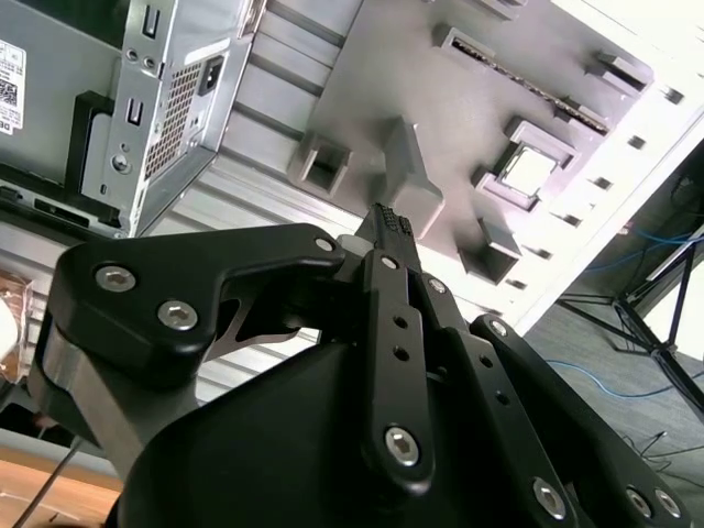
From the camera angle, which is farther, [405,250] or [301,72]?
[301,72]

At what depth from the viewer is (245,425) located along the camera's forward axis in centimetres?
6.4

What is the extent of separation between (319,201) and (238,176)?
0.245 feet

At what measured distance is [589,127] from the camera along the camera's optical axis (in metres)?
0.320

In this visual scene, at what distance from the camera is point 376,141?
35.6cm

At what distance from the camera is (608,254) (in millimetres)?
1385

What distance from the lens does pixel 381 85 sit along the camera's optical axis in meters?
0.333

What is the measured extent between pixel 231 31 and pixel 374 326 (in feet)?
0.765

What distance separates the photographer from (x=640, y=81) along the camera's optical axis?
30.7 centimetres

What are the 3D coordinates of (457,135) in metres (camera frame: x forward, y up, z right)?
(0.351, 0.101, 0.085)

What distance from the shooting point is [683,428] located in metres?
1.821

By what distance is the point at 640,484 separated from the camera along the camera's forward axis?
0.265ft

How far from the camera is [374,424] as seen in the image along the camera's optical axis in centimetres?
6.5

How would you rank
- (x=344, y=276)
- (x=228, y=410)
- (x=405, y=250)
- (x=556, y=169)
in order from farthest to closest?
(x=556, y=169)
(x=405, y=250)
(x=344, y=276)
(x=228, y=410)

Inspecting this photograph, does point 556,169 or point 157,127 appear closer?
point 157,127

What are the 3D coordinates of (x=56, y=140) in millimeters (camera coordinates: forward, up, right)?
(207, 58, -142)

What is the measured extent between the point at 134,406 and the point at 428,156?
327 millimetres

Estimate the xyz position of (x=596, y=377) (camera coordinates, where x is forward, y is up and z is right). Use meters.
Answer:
(1.680, -0.454, 0.956)

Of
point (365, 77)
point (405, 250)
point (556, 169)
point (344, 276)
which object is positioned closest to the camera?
point (344, 276)

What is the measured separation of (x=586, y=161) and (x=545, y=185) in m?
0.037

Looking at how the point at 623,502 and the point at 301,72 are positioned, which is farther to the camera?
the point at 301,72

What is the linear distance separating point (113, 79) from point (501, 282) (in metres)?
0.315

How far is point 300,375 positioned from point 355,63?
0.987ft
